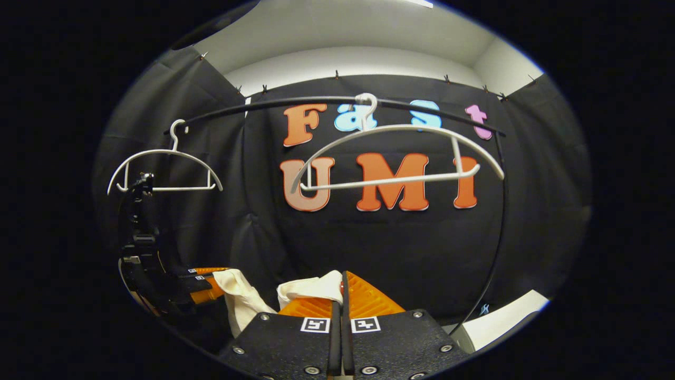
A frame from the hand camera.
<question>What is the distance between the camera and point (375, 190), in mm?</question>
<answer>about 838mm</answer>
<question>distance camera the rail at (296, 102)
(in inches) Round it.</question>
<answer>about 11in</answer>
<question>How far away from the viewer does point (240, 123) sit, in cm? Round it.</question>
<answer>about 89cm</answer>
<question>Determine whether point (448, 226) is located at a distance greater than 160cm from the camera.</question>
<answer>no</answer>
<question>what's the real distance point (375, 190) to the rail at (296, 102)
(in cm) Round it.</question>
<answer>about 64cm</answer>
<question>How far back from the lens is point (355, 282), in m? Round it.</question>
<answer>about 0.12m</answer>
